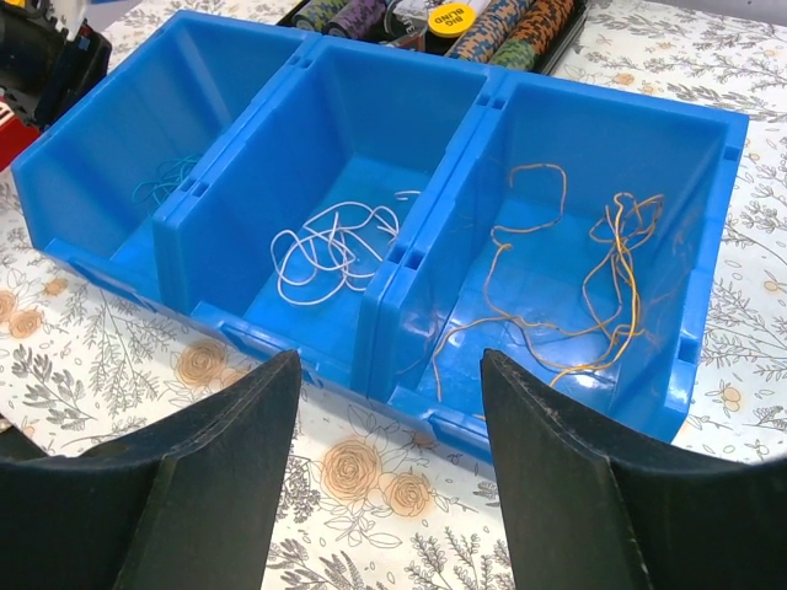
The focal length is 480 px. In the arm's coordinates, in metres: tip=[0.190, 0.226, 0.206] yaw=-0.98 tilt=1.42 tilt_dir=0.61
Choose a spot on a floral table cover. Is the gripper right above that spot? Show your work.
Floral table cover: at (386, 509)
Where the gripper would land: (431, 484)
Error right in the picture ≈ -0.029 m
Error up in the picture ≈ -0.015 m
Picture right, in the arm's axes = (cos(yaw), sin(yaw)) = (cos(-0.98), sin(-0.98)) = (0.557, -0.830)
Picture up, in the arm's axes = (-sin(yaw), cos(yaw)) = (0.830, 0.557)
Move = error right × picture right + error up × picture up = -0.029 × (0.557, -0.830) + (-0.015) × (0.830, 0.557) = (-0.029, 0.016) m
Goal = tip + move = (0.190, 0.226) + (-0.029, 0.016) = (0.161, 0.242) m
Distance to move = √((-0.029)² + 0.016²) = 0.033 m
Lined up (within 0.02 m)? 0.033 ≥ 0.02, so no
